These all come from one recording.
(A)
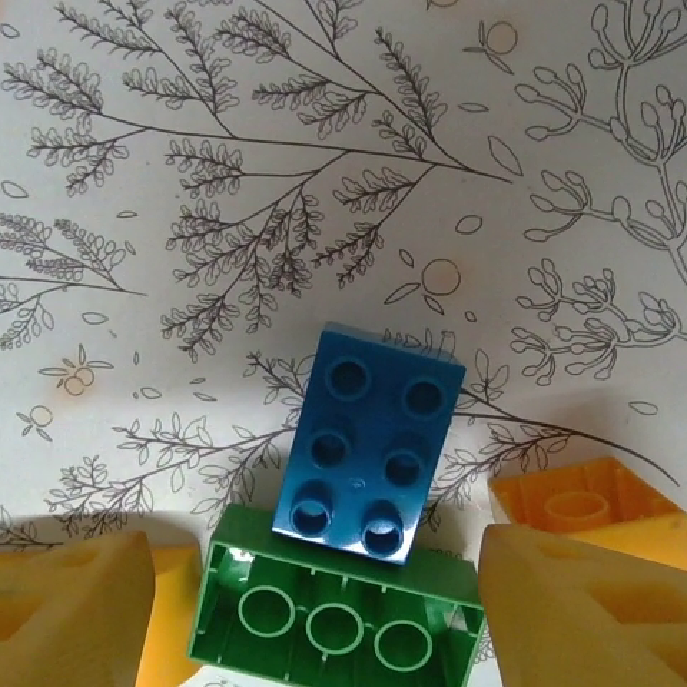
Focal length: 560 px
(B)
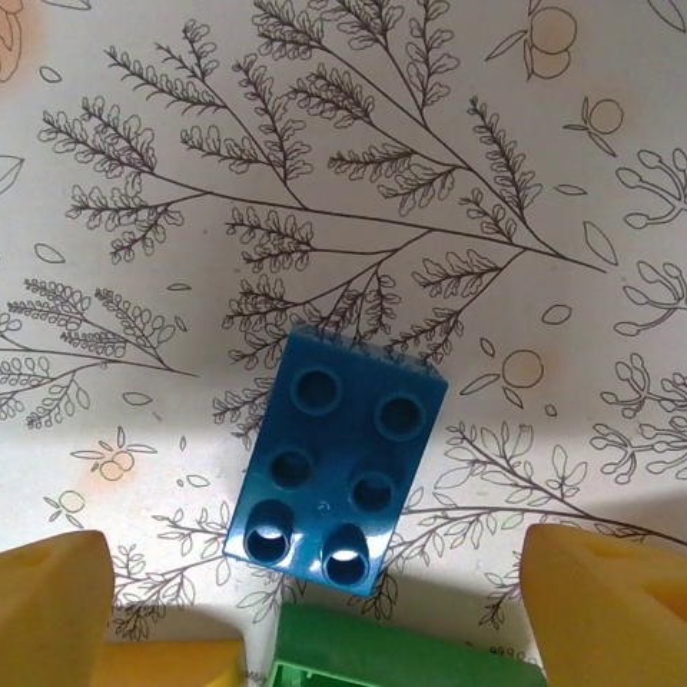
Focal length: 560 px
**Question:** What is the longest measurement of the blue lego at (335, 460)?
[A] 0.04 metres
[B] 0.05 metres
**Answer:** B

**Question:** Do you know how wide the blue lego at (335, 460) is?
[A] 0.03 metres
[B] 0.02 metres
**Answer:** A

